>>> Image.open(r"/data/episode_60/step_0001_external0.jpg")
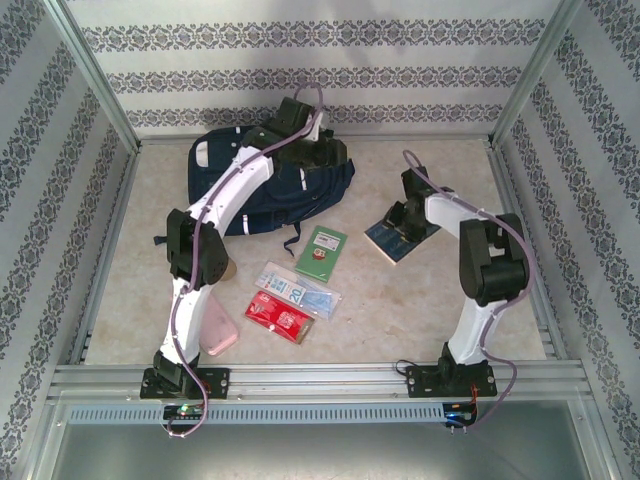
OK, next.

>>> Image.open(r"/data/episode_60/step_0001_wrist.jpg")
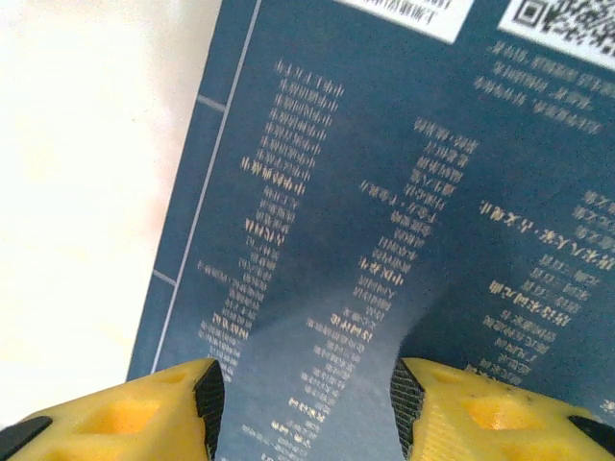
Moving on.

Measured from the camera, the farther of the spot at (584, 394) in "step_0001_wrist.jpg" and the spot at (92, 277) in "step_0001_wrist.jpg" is the spot at (92, 277) in "step_0001_wrist.jpg".
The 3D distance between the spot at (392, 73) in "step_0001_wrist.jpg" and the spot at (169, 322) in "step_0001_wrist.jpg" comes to 9 centimeters.
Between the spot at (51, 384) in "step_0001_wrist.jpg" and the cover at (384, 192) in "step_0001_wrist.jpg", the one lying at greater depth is the spot at (51, 384) in "step_0001_wrist.jpg".
